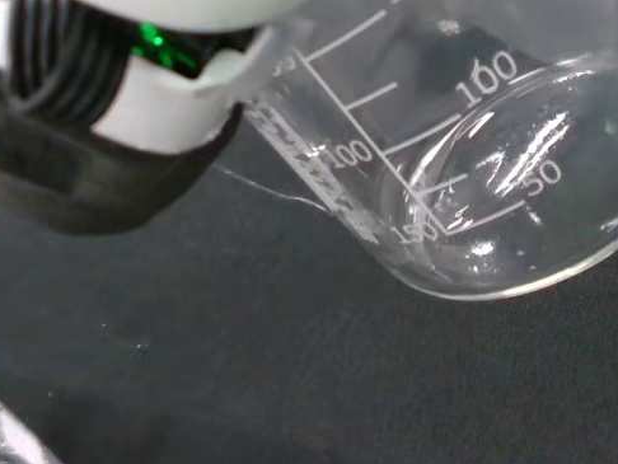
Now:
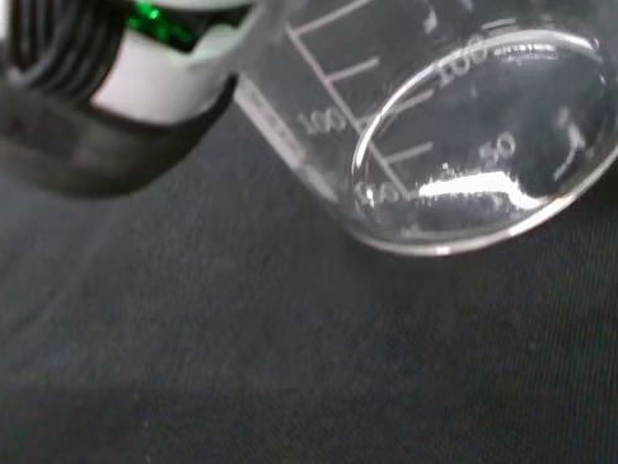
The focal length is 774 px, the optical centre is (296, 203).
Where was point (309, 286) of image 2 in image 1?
[467, 397]
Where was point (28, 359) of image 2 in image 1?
[207, 395]
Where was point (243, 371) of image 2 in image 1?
[417, 452]
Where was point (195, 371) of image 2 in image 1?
[373, 442]
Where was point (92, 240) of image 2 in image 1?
[251, 303]
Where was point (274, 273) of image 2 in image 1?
[434, 378]
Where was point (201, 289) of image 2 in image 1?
[369, 374]
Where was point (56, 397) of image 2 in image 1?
[243, 434]
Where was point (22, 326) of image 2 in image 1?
[194, 364]
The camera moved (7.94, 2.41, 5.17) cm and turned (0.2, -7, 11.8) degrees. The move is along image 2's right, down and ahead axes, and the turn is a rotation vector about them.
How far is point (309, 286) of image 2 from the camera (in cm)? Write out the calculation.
Same point in image 1: (467, 397)
Lens distortion: small
Without the rotation = (467, 397) rotated by (-0.2, 7, -11.8) degrees = (607, 357)
Shift in x = 607 - 309 = 298 px
Pixels from centre = 607 - 296 = 311 px
Depth = (focal length × move right - pixels from centre × move ahead) / shift = (774 × 7.94 - 311 × 5.17) / 298 = (6145.56 - 1607.87) / 298 = 4537.69 / 298 = 15.2 cm
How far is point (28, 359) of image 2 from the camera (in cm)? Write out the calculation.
Same point in image 1: (207, 395)
Lens distortion: small
Without the rotation = (207, 395) rotated by (-0.2, 7, -11.8) degrees = (342, 402)
Shift in x = 342 - 28 = 314 px
Pixels from centre = 342 - 296 = 46 px
Depth = (focal length × move right - pixels from centre × move ahead) / shift = (774 × 7.94 - 46 × 5.17) / 314 = (6145.56 - 237.82) / 314 = 5907.74 / 314 = 18.8 cm
